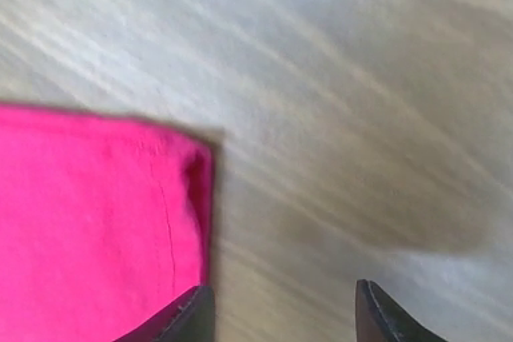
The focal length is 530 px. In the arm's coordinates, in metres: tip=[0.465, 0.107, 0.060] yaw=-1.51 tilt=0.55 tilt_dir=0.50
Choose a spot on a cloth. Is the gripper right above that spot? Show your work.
Cloth: at (36, 231)
Going straight down, the gripper lands at: (306, 255)
Offset right in the image: about -0.104 m
Offset up in the image: about -0.001 m
Image right, in the arm's axes = (cos(yaw), sin(yaw)) = (cos(-1.51), sin(-1.51)) = (0.061, -0.998)
Image up, in the arm's axes = (-sin(yaw), cos(yaw)) = (0.998, 0.061)
Move = offset right * image right + offset up * image up = -0.104 * (0.061, -0.998) + (-0.001) * (0.998, 0.061) = (-0.007, 0.104) m
New position = tip + move = (0.465, 0.107) + (-0.007, 0.104) = (0.458, 0.211) m
Distance to move = sqrt((-0.007)^2 + 0.104^2) = 0.104 m
Lined up (within 0.02 m)? 0.104 >= 0.02, so no
